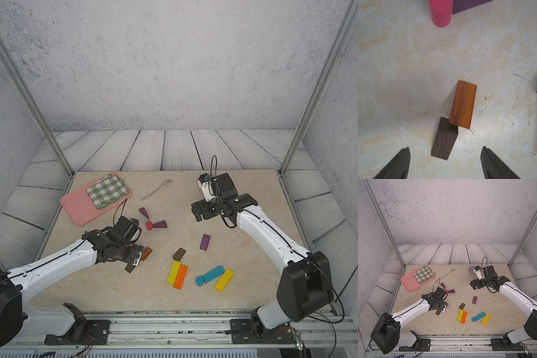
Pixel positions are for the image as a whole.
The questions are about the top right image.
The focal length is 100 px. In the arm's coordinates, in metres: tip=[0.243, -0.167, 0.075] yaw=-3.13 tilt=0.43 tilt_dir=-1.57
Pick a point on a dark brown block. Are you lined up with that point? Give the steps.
Dark brown block: pixel (444, 139)
Going straight down, the gripper lands at: (442, 131)
Gap right in the picture ≈ 0.004 m
Gap up in the picture ≈ -0.012 m
Picture right, in the arm's axes = (cos(yaw), sin(yaw)) = (cos(-3.13), sin(-3.13)) = (-1.000, -0.012)
Picture up, in the arm's axes = (-sin(yaw), cos(yaw)) = (0.012, -1.000)
Move = gap right * picture right + gap up * picture up = 0.004 * (-1.000, -0.012) + (-0.012) * (0.012, -1.000) = (-0.004, 0.012) m
Target = tip + move = (0.243, -0.167) + (-0.004, 0.012) = (0.239, -0.155) m
Length of the move = sqrt((-0.004)^2 + 0.012^2) = 0.013 m
Lined up (within 0.02 m)? 0.013 < 0.02, so yes
